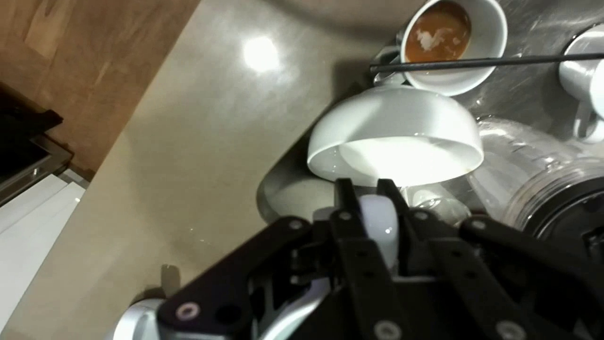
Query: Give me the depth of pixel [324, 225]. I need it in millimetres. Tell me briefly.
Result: I'd estimate 131 mm.
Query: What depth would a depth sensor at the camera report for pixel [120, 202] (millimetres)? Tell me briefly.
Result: It's roughly 266 mm from the lens.
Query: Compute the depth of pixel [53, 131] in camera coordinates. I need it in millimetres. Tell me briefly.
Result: Roughly 1337 mm from the viewpoint.
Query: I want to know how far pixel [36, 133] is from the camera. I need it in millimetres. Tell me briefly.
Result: 1246 mm, roughly.
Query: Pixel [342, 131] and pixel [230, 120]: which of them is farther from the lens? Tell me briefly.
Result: That's pixel [342, 131].
